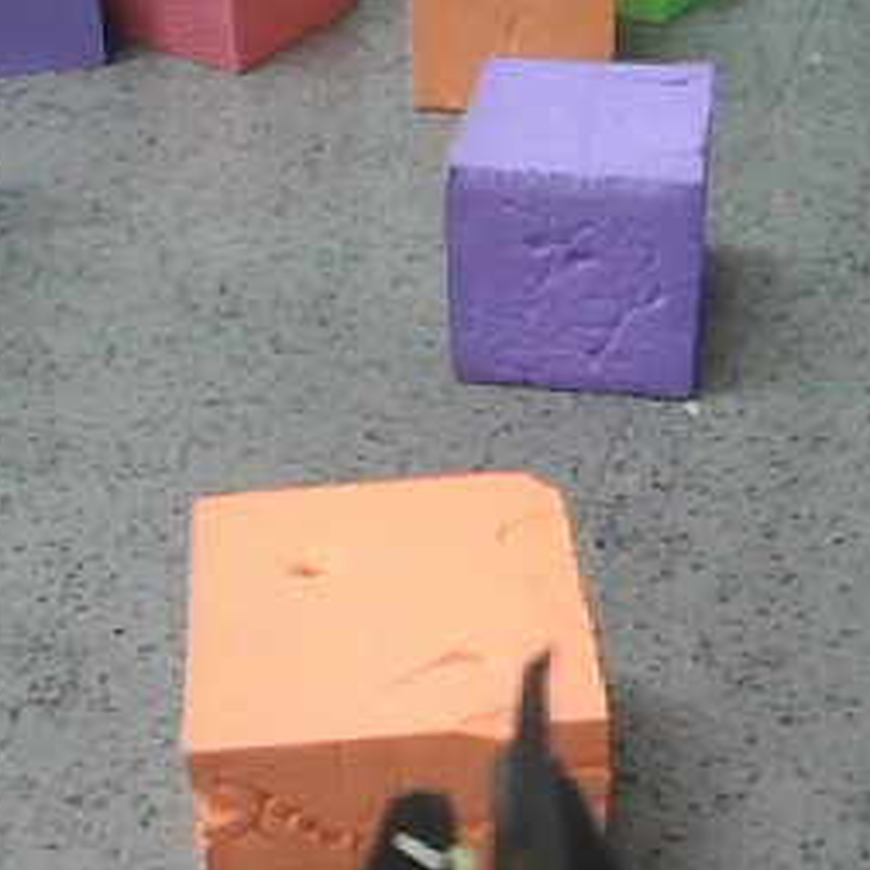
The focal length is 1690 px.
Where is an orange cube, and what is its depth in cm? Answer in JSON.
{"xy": [369, 648], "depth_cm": 26.1}
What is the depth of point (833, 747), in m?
0.321
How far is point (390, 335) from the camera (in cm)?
43.6
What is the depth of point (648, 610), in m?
0.352
